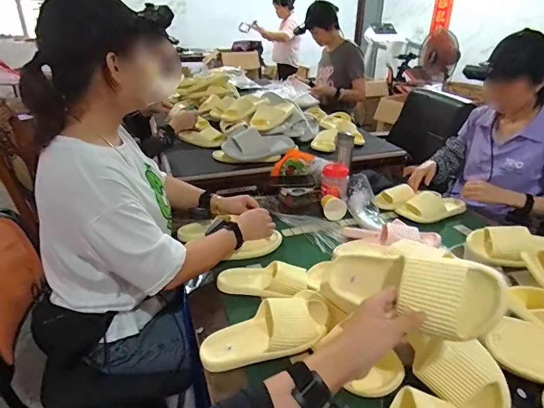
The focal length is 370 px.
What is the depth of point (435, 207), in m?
1.18
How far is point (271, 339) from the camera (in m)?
0.66
